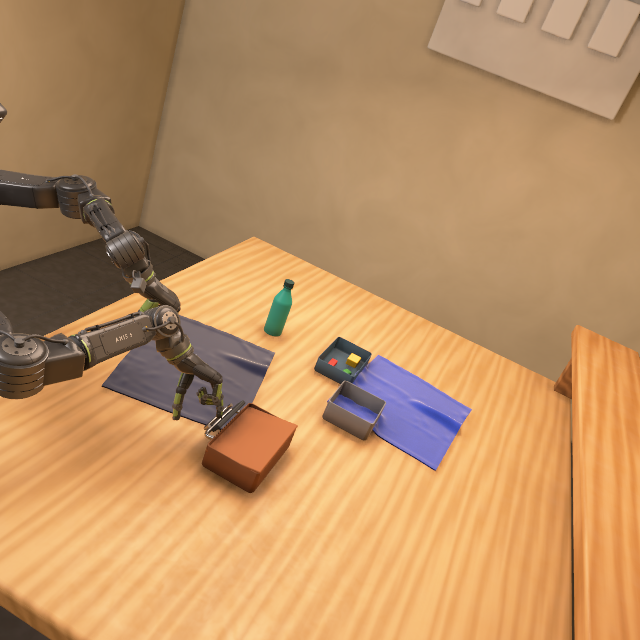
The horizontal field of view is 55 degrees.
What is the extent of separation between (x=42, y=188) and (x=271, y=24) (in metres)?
2.276

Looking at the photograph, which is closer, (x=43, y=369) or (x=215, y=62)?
(x=43, y=369)

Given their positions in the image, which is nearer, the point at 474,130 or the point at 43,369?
the point at 43,369

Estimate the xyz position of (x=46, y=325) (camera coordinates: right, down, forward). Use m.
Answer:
(-1.258, 0.025, 2.798)

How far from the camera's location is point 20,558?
98.8 cm

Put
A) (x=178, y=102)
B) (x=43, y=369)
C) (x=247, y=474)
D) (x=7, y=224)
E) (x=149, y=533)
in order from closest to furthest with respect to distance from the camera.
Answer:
(x=43, y=369) < (x=149, y=533) < (x=247, y=474) < (x=7, y=224) < (x=178, y=102)

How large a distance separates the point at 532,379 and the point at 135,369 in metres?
1.415

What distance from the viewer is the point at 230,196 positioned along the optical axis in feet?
12.213

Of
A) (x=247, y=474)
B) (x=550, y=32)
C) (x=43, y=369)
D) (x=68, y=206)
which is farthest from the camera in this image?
(x=550, y=32)

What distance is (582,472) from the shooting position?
134.7 centimetres

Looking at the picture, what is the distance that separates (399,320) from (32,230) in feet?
6.677

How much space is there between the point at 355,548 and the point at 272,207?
8.811ft

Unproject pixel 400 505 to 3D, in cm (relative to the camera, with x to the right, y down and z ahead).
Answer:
(18.5, 42.6, 139.6)

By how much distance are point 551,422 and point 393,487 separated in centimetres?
78.6

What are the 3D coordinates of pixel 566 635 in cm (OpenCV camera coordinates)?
(49.8, 63.7, 122.8)

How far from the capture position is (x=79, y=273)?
328.2 centimetres

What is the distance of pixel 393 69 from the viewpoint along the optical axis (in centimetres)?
313.8

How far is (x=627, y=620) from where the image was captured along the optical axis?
999 millimetres

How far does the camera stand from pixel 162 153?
379.2 centimetres

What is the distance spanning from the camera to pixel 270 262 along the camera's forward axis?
2.325 m

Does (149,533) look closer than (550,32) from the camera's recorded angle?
Yes

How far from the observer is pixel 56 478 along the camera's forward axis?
1.146m

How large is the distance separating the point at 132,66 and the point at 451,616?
310.9 cm
